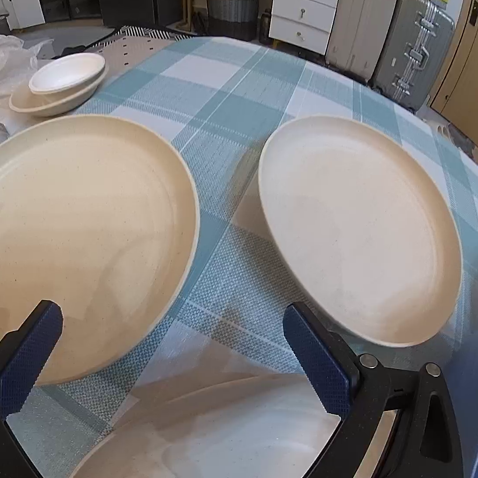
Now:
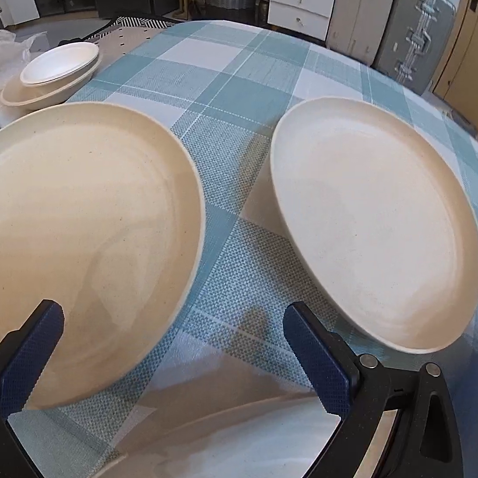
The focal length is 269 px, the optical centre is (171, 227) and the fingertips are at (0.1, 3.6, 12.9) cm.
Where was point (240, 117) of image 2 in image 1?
[235, 133]
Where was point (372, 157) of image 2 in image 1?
[357, 172]
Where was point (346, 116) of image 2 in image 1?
[334, 133]
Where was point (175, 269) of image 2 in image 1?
[171, 267]
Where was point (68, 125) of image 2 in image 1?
[78, 135]
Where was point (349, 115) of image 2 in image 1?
[337, 132]
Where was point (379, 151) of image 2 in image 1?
[364, 166]
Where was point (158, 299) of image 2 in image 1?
[156, 291]
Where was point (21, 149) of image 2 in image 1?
[34, 154]
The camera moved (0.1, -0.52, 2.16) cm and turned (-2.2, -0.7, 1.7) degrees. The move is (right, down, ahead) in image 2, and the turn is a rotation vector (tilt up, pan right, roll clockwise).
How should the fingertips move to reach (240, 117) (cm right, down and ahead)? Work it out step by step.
Same point in image 1: (235, 133)
Lens distortion: too large to triangulate
Depth by eye: about 21.0 cm
Right of the camera: about 5.8 cm
Down from the camera: about -9.3 cm
Offset = (right, down, depth) - fingertips = (5.8, -9.3, 21.0) - (0.1, 3.6, 12.9) = (5.7, -12.9, 8.1) cm
Would the fingertips close on that exact spot? no
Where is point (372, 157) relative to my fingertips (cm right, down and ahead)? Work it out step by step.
Same point in image 1: (357, 172)
Lens distortion: too large to triangulate
Depth by eye: about 17.7 cm
Right of the camera: about 17.2 cm
Down from the camera: about -6.0 cm
Offset = (right, down, depth) - fingertips = (17.2, -6.0, 17.7) - (0.1, 3.6, 12.9) = (17.1, -9.6, 4.8) cm
Would the fingertips close on that exact spot? no
